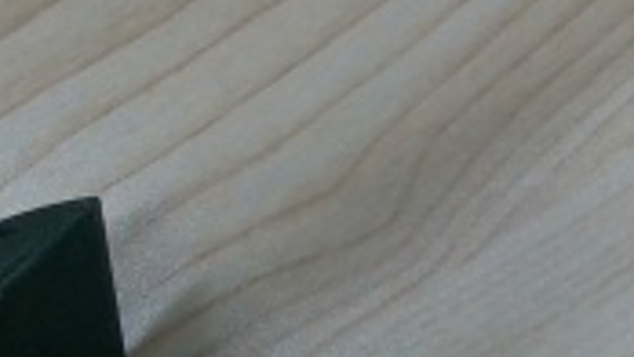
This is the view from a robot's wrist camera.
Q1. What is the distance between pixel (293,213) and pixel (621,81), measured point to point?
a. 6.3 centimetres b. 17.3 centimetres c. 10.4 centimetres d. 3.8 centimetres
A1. d. 3.8 centimetres

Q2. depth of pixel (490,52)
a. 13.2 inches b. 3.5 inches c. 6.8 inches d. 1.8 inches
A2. b. 3.5 inches

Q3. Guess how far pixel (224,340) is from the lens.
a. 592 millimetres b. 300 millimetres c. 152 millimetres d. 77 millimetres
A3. d. 77 millimetres

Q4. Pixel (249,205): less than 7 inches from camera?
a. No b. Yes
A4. b. Yes

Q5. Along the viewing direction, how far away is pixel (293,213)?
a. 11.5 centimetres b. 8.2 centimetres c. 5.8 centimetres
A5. b. 8.2 centimetres

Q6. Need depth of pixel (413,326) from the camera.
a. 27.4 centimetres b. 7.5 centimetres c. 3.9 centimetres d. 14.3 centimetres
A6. b. 7.5 centimetres

